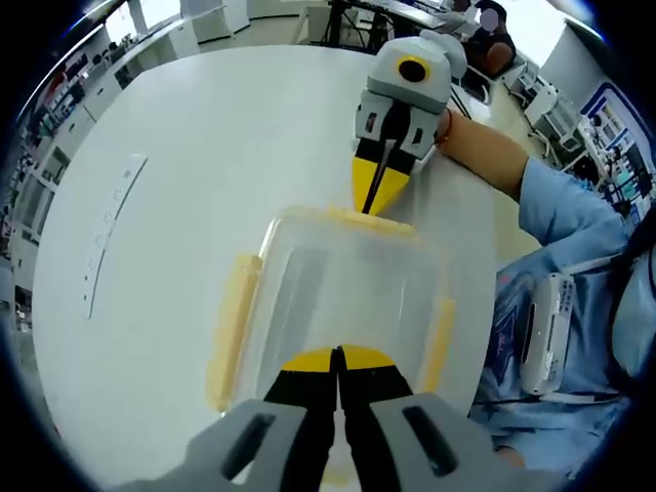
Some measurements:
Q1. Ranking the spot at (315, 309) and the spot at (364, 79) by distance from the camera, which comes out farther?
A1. The spot at (364, 79).

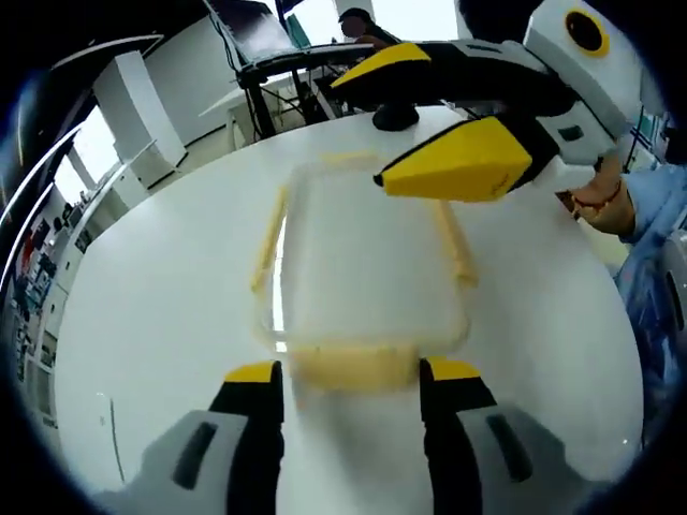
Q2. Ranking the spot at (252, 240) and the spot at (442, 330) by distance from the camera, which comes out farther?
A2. The spot at (252, 240).

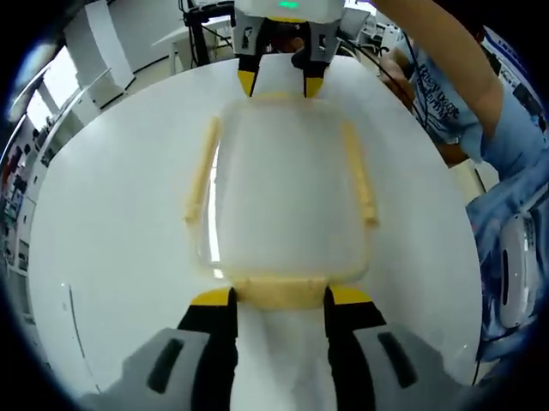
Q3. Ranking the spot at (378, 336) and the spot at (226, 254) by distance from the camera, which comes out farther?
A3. The spot at (226, 254).

